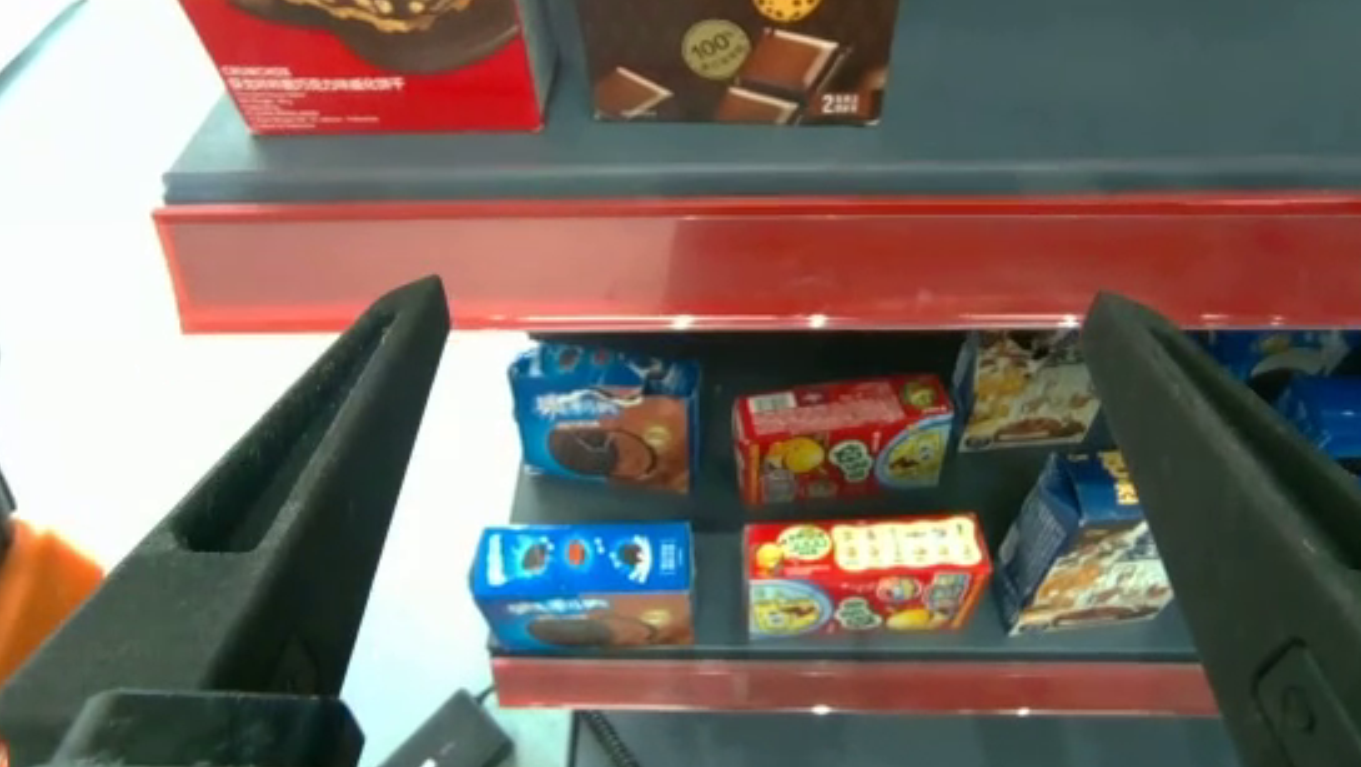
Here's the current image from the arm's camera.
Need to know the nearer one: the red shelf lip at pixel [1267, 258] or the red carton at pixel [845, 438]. The red shelf lip.
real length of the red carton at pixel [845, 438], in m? Approx. 0.15 metres.
